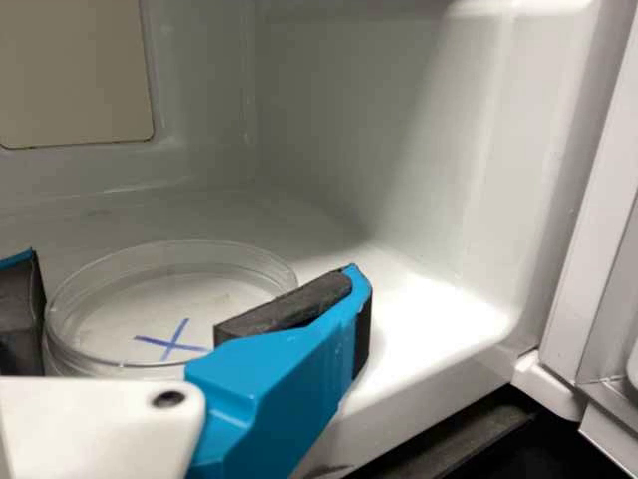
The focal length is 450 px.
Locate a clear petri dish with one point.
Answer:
(150, 308)

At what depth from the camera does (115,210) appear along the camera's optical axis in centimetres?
30.8

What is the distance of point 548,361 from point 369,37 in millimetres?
180

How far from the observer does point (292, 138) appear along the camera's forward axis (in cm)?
32.4

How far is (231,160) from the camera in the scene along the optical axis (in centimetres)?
37.5

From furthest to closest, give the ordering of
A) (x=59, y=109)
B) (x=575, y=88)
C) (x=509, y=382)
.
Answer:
1. (x=59, y=109)
2. (x=509, y=382)
3. (x=575, y=88)

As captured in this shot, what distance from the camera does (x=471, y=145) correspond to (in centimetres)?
19.4

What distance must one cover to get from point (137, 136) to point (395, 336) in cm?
25.1

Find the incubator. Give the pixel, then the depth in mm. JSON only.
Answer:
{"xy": [439, 298], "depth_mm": 215}

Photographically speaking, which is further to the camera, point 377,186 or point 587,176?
point 377,186

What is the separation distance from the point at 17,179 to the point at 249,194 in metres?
0.157

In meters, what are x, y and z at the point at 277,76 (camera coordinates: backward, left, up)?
(-0.326, 0.027, 0.116)

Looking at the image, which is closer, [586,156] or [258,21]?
[586,156]

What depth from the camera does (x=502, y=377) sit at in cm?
21.0

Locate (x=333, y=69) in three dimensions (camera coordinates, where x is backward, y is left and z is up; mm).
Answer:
(-268, -11, 99)

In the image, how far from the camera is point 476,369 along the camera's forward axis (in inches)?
7.56

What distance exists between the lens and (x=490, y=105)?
182mm

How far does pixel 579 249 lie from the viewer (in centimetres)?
17.5

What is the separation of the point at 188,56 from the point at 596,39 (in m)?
0.274
